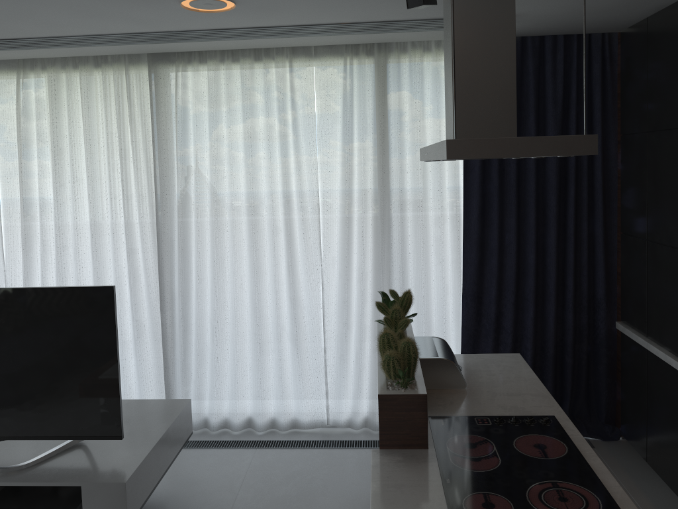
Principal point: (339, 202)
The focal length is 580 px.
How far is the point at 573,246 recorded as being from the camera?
145 inches

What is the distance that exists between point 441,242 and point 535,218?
0.60m

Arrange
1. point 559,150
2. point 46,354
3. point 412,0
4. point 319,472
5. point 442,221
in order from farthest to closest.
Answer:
point 442,221
point 319,472
point 46,354
point 412,0
point 559,150

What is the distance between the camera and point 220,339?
3.93m

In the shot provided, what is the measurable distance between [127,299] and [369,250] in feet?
5.59

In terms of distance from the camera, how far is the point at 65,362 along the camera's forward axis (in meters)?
2.63

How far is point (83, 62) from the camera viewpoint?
390cm

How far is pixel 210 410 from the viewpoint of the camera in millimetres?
3986

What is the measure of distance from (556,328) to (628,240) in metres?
0.70

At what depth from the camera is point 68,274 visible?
159 inches

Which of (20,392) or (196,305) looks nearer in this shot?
(20,392)

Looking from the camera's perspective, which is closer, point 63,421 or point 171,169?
point 63,421

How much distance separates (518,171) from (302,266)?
1526 mm

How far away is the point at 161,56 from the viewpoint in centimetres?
385

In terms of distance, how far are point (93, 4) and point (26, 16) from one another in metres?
0.43

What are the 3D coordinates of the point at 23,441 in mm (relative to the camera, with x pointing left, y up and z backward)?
(1532, -1162, -2840)

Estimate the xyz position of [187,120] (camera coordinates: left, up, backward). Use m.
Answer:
(1.01, 0.54, -3.87)

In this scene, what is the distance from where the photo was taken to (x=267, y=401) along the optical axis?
3.97 meters

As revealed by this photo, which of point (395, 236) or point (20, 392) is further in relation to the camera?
point (395, 236)

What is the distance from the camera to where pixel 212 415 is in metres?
3.97

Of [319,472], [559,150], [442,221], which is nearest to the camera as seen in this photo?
[559,150]

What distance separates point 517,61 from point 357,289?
5.82 feet

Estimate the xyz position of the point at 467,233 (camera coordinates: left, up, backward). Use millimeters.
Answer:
(-821, -201, -3750)
